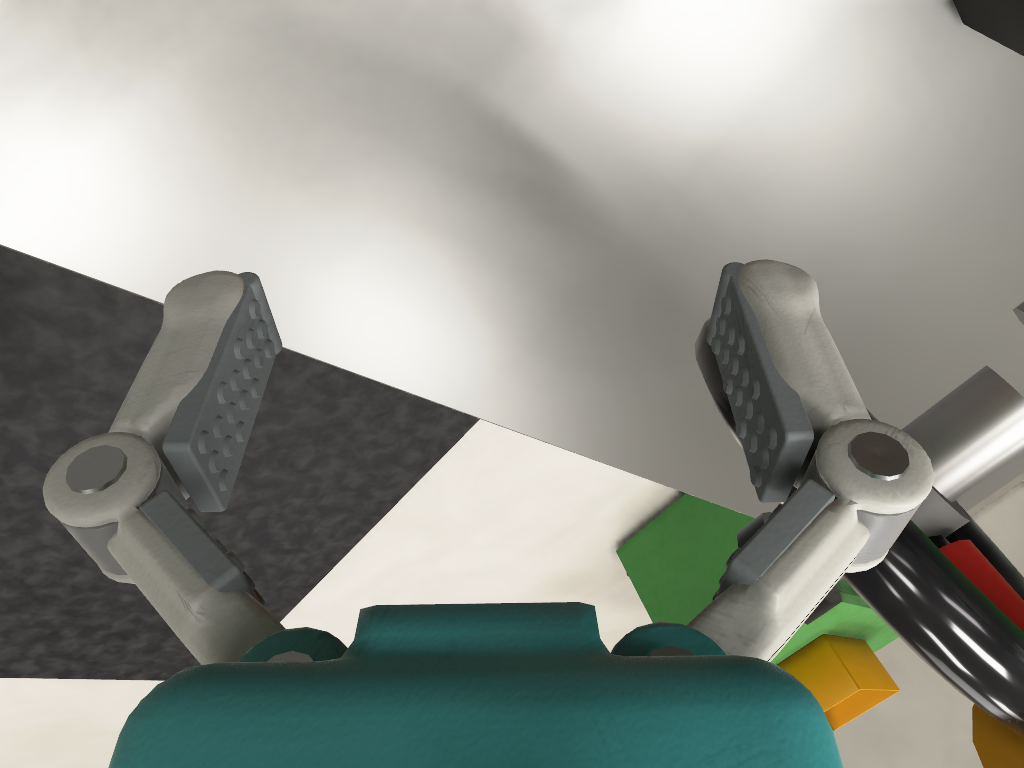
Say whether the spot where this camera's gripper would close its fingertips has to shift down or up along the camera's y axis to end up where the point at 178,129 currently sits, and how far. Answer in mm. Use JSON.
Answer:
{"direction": "up", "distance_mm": 88}

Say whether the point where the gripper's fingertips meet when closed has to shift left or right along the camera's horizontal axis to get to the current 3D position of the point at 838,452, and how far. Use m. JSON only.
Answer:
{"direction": "right", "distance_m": 0.041}

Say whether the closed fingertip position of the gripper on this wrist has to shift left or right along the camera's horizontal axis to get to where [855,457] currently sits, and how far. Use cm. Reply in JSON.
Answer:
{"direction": "right", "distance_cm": 4.3}

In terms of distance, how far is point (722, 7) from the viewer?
13.57 inches

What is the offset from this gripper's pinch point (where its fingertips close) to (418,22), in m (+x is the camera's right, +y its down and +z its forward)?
(-0.035, -0.133, 0.183)

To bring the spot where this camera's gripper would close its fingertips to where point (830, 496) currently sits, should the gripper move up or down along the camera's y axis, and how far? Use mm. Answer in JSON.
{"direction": "down", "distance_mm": 26}

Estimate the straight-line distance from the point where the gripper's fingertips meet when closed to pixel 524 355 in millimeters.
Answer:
347

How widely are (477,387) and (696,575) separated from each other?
209.9 centimetres

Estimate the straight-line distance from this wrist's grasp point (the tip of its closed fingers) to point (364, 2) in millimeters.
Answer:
223

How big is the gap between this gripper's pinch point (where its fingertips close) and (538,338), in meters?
0.341

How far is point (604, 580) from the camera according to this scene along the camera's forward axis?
2815 mm

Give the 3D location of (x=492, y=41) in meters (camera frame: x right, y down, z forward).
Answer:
(-0.008, -0.146, 0.318)

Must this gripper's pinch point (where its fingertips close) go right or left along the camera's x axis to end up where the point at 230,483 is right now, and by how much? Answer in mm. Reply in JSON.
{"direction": "left", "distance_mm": 35}

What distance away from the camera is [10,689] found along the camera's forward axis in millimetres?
1985

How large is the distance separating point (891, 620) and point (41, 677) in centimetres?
233.2

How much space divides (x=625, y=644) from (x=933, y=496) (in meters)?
0.239

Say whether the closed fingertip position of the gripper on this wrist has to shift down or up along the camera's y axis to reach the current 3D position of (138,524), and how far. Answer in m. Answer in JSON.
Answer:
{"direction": "down", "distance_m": 0.029}

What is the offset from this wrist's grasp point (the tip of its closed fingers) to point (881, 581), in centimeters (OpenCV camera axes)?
(10.6, 6.8, 8.9)

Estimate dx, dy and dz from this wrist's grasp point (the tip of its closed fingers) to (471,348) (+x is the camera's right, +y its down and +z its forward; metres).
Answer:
(-0.021, -0.008, 0.326)

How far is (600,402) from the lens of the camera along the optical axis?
1.738ft
